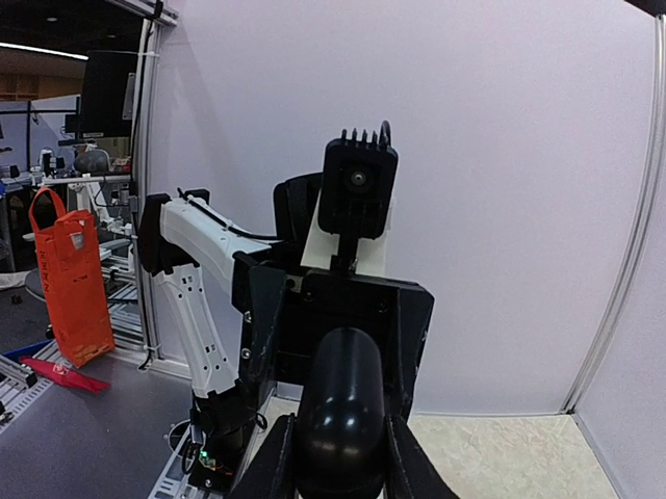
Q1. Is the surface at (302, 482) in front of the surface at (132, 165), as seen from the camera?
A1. Yep.

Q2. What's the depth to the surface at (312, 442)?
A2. Approximately 7.3 cm.

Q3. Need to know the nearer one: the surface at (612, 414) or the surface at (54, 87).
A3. The surface at (612, 414).

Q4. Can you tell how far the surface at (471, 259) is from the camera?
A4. Approximately 62.2 cm.

